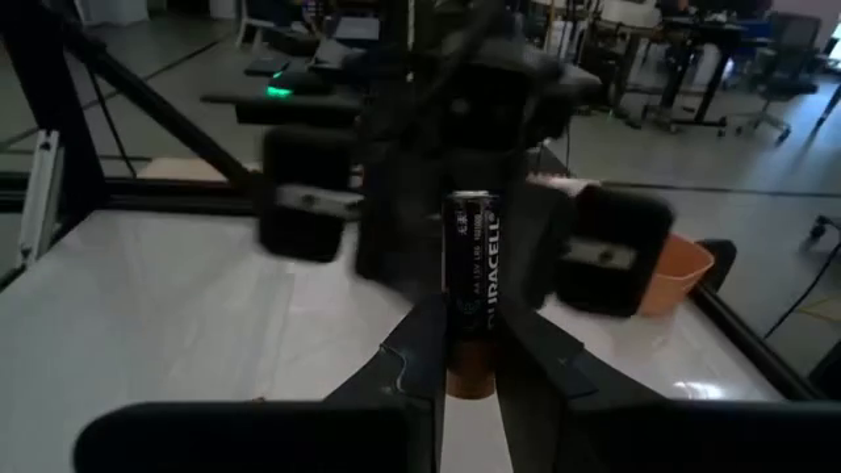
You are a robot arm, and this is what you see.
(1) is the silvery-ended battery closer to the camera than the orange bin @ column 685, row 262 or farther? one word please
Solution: Closer.
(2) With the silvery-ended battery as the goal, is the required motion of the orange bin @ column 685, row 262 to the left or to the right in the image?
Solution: Left.
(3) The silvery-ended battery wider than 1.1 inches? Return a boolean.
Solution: False
